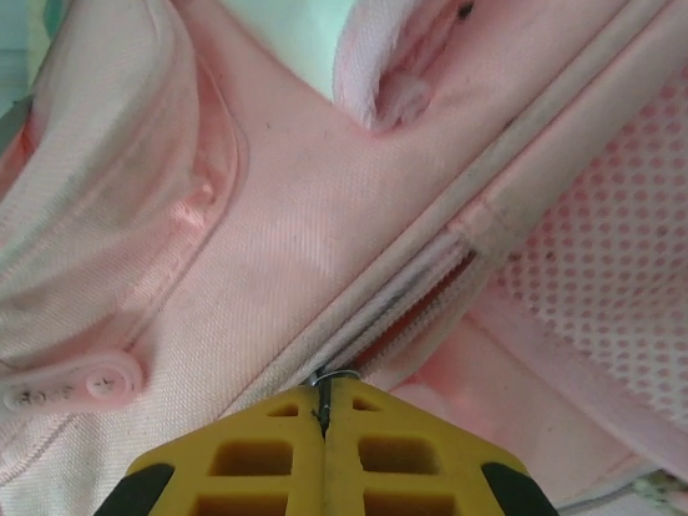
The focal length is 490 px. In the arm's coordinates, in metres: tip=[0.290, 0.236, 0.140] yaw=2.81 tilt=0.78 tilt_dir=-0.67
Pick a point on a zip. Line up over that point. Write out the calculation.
Zip: at (330, 377)
Spot straight below the gripper: (369, 380)
Gap right in the picture ≈ -0.002 m
Gap up in the picture ≈ 0.005 m
Picture right, in the arm's axes = (cos(yaw), sin(yaw)) = (cos(2.81), sin(2.81)) = (-0.946, 0.326)
Picture up, in the arm's axes = (-sin(yaw), cos(yaw)) = (-0.326, -0.946)
Move = gap right · picture right + gap up · picture up = -0.002 · (-0.946, 0.326) + 0.005 · (-0.326, -0.946) = (0.000, -0.005) m
Goal = tip + move = (0.290, 0.236) + (0.000, -0.005) = (0.290, 0.231) m
Length of the move = √(0.000² + (-0.005)²) = 0.005 m
Lined up before the move (within 0.02 m)? 0.005 < 0.02, so yes
